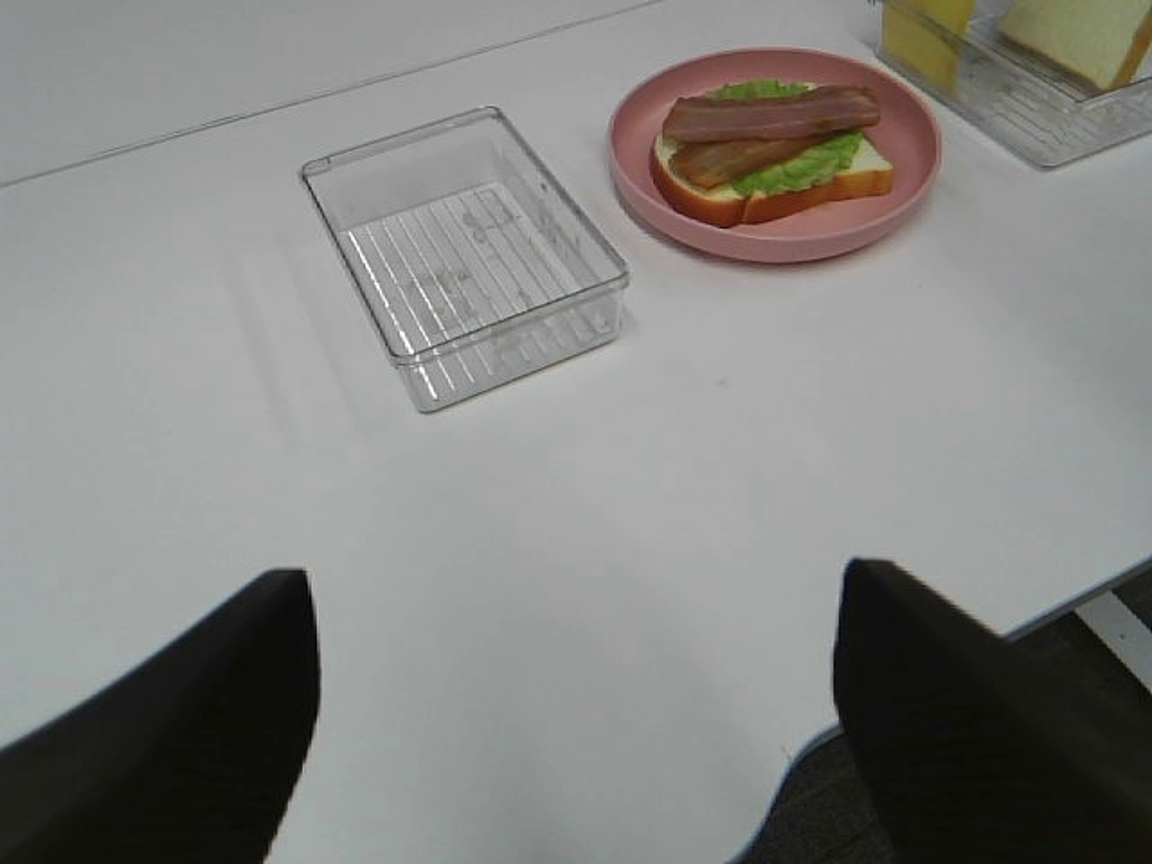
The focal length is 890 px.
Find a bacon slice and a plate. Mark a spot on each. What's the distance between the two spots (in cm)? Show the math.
Bacon slice: at (837, 107), depth ≈ 56.4 cm
Plate: at (830, 229), depth ≈ 54.4 cm
Difference across the image ≈ 8.1 cm
Depth difference = 56.4 - 54.4 = 2.0 cm
Total distance = √(difference across the image² + depth difference²) = √(8.1² + 2.0²) = 8.3 cm
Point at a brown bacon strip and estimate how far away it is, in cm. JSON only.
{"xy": [710, 162], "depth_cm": 55.0}
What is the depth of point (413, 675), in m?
0.377
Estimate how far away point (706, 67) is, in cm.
63.5
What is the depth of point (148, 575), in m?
0.416
